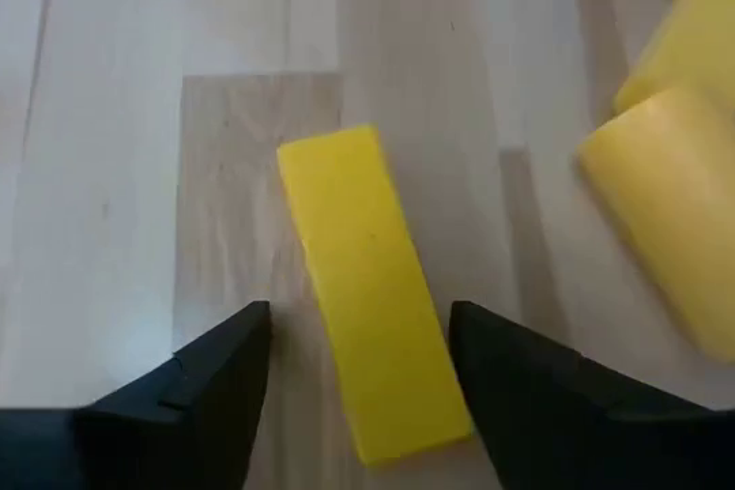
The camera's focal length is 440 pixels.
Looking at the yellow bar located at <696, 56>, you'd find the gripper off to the left in this shot.
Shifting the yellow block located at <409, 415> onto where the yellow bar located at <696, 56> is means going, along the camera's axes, 3.2 inches right, 3.4 inches up and 0.9 inches forward.
